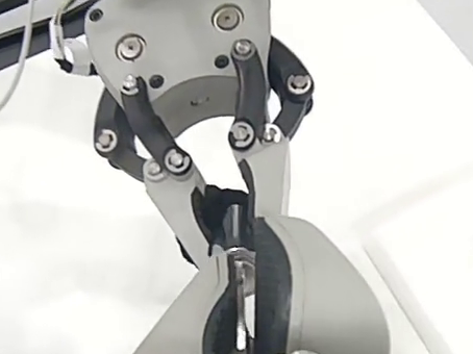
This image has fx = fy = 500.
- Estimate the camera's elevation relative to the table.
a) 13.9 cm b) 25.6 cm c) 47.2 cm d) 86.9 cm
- c
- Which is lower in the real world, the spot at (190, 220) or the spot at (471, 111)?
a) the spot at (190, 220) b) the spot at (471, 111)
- b
